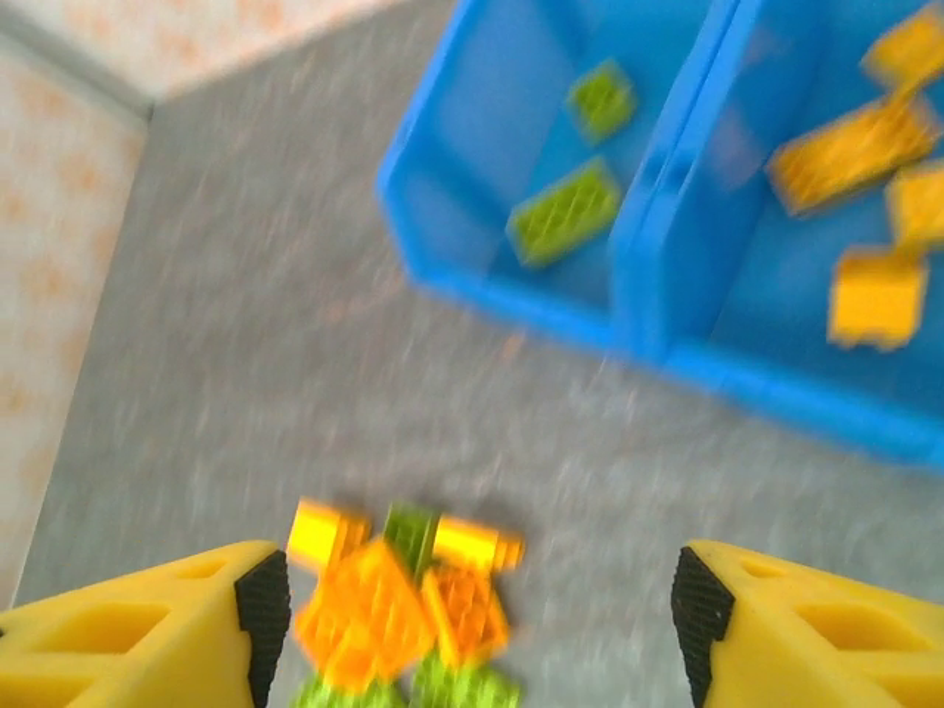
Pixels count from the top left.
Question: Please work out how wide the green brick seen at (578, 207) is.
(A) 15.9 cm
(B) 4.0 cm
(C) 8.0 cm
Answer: (B) 4.0 cm

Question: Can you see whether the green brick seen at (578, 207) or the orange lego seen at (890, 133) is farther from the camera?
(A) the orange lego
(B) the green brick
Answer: (B) the green brick

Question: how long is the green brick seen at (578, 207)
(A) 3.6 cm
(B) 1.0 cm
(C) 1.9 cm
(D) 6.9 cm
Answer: (D) 6.9 cm

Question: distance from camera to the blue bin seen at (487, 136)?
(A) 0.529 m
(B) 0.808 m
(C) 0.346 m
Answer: (C) 0.346 m

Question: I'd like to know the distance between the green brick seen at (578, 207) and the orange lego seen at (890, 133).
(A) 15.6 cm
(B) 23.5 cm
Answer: (A) 15.6 cm

